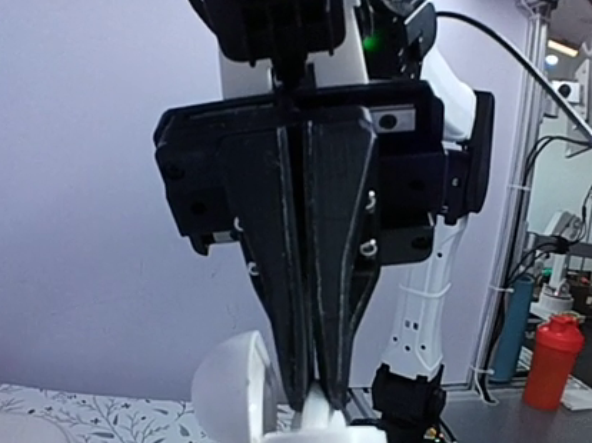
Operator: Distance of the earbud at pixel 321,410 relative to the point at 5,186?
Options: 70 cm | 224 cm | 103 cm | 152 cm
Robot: 70 cm
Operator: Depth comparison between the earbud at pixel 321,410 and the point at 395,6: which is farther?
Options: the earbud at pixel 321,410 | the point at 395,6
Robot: the point at 395,6
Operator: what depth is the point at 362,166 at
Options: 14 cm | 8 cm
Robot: 14 cm
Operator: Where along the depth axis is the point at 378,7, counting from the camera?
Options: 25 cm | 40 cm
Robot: 25 cm
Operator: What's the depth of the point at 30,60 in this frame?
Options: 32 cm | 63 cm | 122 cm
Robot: 63 cm
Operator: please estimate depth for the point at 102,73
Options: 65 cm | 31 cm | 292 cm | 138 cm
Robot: 65 cm
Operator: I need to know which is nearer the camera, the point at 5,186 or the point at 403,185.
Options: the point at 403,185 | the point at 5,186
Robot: the point at 403,185
